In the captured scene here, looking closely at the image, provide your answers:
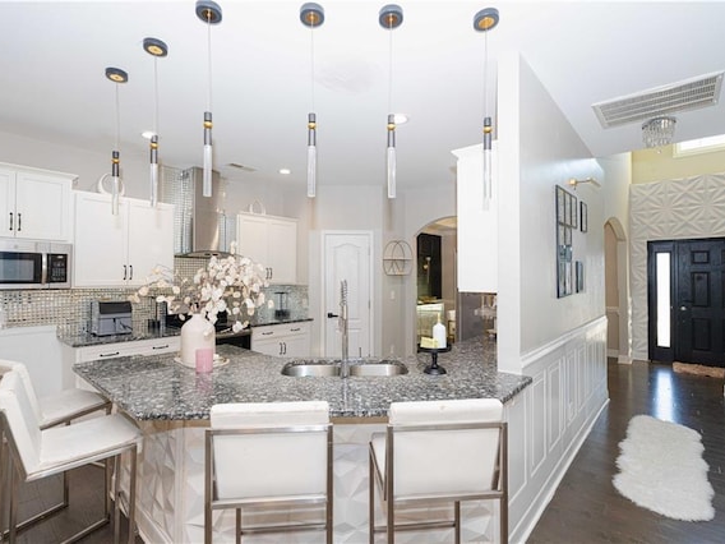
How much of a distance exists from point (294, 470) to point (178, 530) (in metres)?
0.85

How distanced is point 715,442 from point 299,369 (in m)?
3.71

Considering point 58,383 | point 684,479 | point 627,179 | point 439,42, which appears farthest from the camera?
point 627,179

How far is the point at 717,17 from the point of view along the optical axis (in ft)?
6.57

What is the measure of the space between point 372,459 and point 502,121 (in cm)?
195

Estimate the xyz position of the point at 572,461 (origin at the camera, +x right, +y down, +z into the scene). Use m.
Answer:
(1.66, 1.50, 3.17)

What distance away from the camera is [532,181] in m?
2.48

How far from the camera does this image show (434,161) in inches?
179

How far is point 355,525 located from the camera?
1859mm

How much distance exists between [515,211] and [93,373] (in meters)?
2.58

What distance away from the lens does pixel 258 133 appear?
3.62 metres

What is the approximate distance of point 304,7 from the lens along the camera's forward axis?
1866 mm

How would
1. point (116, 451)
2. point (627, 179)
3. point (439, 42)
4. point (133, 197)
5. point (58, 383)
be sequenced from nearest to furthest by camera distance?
1. point (116, 451)
2. point (439, 42)
3. point (58, 383)
4. point (133, 197)
5. point (627, 179)

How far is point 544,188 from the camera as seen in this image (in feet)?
8.84

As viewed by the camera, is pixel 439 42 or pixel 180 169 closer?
pixel 439 42

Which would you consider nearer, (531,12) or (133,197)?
(531,12)

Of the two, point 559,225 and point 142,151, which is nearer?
point 559,225

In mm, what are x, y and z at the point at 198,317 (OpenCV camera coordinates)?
(-1003, 276, 2407)

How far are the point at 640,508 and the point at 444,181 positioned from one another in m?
4.10

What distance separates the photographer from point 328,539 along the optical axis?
1.47m

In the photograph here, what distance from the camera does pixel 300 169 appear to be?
4.84 m

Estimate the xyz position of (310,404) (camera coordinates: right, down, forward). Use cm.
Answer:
(-19, 48, 143)

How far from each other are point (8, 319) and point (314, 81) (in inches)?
133
